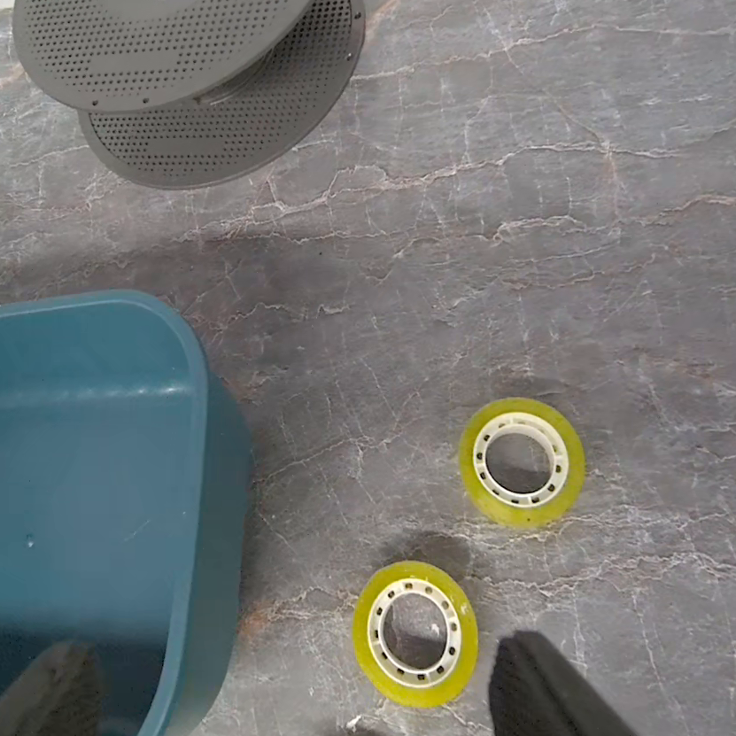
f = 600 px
In pixel coordinates where y counts downward from the top row, which of the yellow roll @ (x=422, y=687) or the grey spool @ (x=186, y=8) has the smaller y value?
The grey spool.

Numbering the items starting from the image's right edge, which gets number 1, the yellow roll or the grey spool?
The yellow roll.

Which horizontal direction in the camera image points from the yellow roll toward the grey spool: left or right?
Left.

